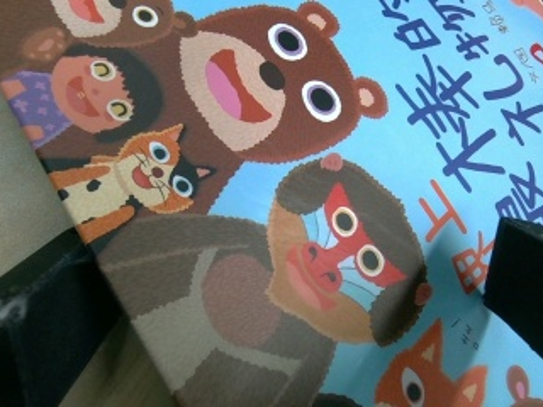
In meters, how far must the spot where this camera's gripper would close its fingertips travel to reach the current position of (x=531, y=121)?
0.084

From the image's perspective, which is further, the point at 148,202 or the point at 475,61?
the point at 475,61

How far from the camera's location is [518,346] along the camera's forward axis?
88 mm

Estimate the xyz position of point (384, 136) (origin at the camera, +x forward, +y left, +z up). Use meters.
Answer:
(0.094, -0.029, 0.017)

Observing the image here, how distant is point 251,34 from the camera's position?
89 mm

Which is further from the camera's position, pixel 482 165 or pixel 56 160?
pixel 482 165

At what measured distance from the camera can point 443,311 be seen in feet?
0.276

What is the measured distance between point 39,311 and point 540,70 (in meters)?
0.180

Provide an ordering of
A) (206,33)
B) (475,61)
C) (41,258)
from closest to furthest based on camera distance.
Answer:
(41,258) < (206,33) < (475,61)

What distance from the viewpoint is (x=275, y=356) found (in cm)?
6.9

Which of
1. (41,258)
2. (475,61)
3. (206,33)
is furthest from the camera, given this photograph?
(475,61)

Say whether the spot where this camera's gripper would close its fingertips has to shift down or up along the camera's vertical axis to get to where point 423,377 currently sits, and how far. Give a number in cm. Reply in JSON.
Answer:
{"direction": "down", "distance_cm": 3.1}

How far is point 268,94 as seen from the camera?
86mm

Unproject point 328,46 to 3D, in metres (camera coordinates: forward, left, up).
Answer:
(0.097, -0.015, 0.041)

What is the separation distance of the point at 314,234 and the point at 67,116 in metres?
0.054

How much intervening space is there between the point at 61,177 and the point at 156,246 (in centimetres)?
2.1

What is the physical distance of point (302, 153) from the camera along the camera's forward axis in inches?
3.33

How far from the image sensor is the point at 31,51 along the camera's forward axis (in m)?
0.070

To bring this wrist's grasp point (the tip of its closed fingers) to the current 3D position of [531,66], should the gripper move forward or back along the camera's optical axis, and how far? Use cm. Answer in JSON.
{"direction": "forward", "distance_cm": 2.9}

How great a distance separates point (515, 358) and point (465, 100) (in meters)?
0.071

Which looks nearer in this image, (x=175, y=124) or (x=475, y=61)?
(x=175, y=124)

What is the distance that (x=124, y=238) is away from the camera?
67mm

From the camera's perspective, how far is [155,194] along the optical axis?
0.071 meters

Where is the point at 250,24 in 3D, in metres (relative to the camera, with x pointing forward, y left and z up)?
(0.090, 0.005, 0.044)

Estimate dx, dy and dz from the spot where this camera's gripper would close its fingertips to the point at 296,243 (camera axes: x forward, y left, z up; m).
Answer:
(-0.035, 0.006, -0.002)

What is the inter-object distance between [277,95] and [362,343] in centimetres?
5.8
